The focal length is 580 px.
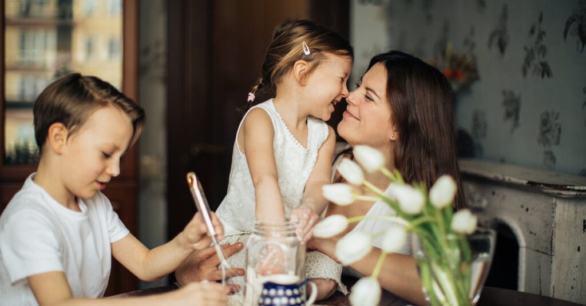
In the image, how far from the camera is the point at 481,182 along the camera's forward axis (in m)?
2.22

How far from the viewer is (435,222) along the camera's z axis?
2.82ft

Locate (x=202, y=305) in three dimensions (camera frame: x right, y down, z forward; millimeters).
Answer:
(-152, 257, 984)

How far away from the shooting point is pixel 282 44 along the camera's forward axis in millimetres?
1757

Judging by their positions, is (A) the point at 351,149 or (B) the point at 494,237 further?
(A) the point at 351,149

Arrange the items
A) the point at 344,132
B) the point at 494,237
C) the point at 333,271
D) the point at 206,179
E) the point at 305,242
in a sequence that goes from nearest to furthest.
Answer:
the point at 494,237 → the point at 305,242 → the point at 333,271 → the point at 344,132 → the point at 206,179

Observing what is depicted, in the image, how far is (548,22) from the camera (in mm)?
2107

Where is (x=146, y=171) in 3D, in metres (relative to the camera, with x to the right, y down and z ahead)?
(-0.89, 0.11, 3.55)

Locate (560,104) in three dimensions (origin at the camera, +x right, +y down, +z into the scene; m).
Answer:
(0.93, -0.17, 2.04)

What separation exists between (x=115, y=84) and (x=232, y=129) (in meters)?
0.81

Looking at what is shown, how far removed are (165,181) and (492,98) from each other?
1979 mm

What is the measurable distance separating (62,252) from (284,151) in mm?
741

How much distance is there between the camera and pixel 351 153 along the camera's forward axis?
6.66 feet

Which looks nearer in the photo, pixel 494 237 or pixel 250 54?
pixel 494 237

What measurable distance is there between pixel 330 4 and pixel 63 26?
1496 millimetres

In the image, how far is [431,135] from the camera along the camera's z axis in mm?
1713

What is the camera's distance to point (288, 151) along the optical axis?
5.70ft

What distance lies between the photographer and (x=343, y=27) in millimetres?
3520

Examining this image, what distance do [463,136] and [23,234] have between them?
79.5 inches

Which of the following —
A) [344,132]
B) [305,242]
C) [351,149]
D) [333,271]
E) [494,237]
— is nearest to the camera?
[494,237]

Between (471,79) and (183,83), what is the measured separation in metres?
1.62

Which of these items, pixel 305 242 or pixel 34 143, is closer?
pixel 305 242

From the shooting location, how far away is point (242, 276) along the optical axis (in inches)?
57.0
